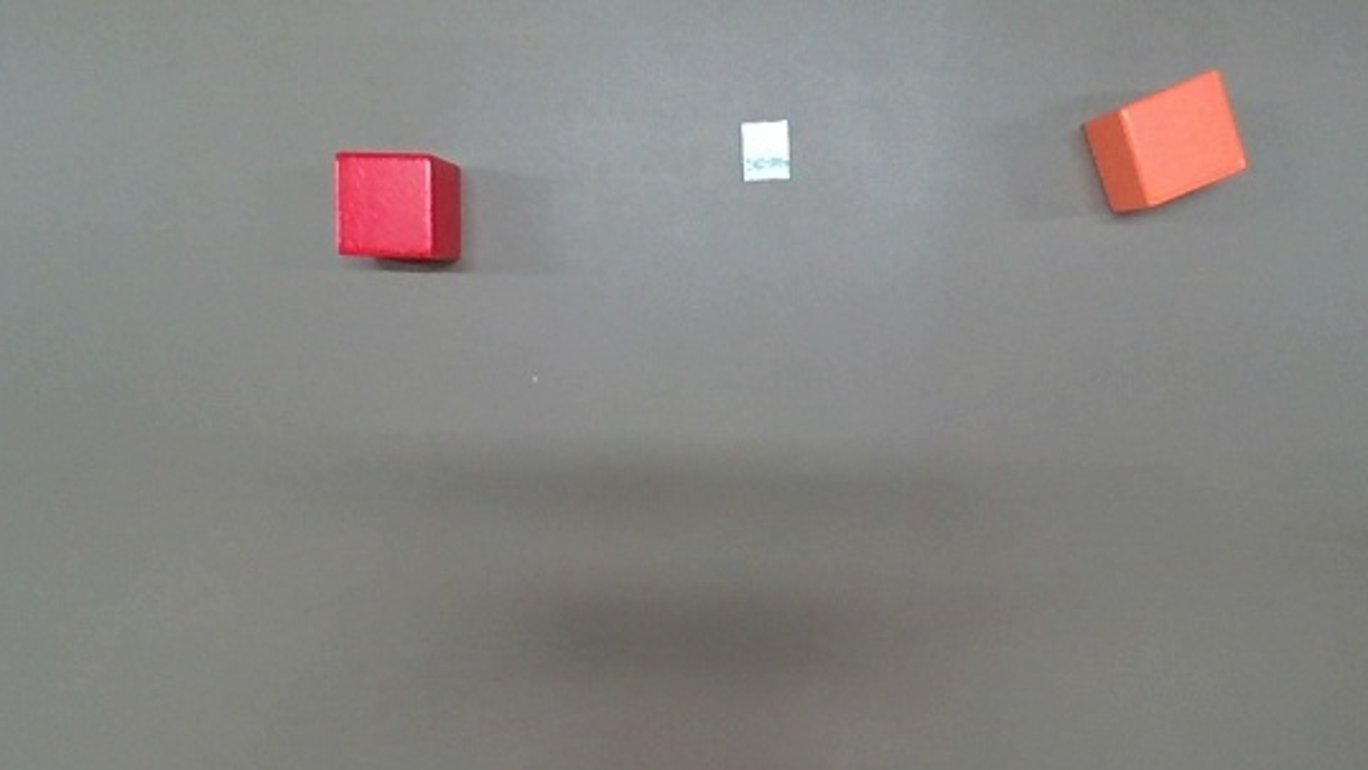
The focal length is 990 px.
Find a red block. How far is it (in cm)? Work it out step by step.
Position in the image: (393, 195)
Endpoints: (337, 207), (459, 207)
Size in pixels = 459 - 337 = 122 px
Actual size ~ 6.0 cm
Distance from the camera = focal length * actual size / size in pixels = 990 * 6.0 / 122 = 48.7 cm
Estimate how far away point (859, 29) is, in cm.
49.8
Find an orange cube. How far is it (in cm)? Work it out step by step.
Position in the image: (1162, 144)
Endpoints: (1146, 94), (1185, 191)
Size in pixels = sqrt((1185 - 1146)**2 + (191 - 94)**2) = 105 px
Actual size ~ 4.9 cm
Distance from the camera = focal length * actual size / size in pixels = 990 * 4.9 / 105 = 46.2 cm
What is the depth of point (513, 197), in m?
0.52
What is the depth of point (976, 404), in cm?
53.6
